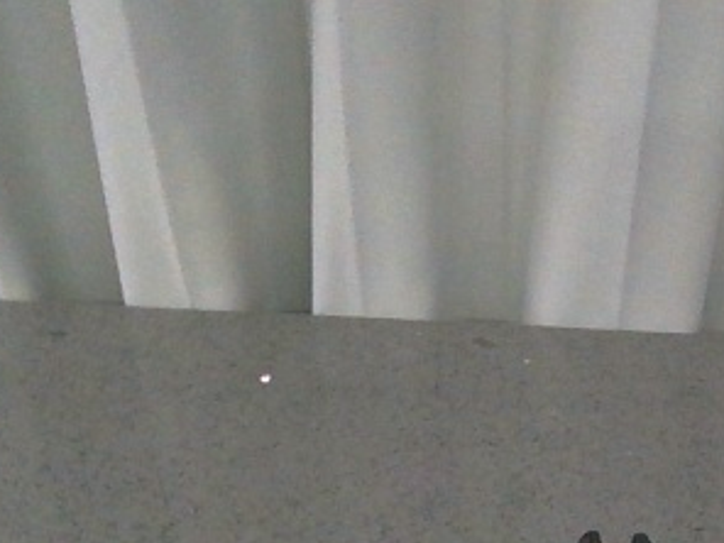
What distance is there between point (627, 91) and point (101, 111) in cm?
32.4

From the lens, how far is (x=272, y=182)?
2.288 feet

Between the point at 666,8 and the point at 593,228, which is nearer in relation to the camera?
the point at 666,8

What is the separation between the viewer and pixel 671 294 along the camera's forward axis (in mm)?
646

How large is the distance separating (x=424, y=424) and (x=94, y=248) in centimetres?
30.3

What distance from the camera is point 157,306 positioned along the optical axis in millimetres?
732

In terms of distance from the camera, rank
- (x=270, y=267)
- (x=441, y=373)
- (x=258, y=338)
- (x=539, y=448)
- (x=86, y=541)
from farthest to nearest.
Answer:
(x=270, y=267) > (x=258, y=338) > (x=441, y=373) > (x=539, y=448) > (x=86, y=541)

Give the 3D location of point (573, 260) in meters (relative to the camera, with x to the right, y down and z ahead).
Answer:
(0.141, -0.007, 0.643)

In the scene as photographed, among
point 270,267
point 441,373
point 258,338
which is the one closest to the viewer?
point 441,373

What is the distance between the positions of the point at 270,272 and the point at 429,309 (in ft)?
0.404

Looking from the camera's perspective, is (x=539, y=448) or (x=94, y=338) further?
(x=94, y=338)

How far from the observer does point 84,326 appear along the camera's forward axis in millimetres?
713

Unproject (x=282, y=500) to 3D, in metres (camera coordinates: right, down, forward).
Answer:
(-0.041, 0.121, 0.519)

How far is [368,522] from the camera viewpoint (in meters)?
0.499

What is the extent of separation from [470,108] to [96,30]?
0.741 ft

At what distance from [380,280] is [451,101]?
5.26 inches

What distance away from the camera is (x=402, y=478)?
1.737ft

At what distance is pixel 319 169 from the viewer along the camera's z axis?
64.4 cm

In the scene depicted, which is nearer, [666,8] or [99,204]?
[666,8]

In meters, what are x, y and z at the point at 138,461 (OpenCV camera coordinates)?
(-0.123, 0.107, 0.561)

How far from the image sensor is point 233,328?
697mm

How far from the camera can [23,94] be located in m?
0.690

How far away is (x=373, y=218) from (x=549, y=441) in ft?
0.638
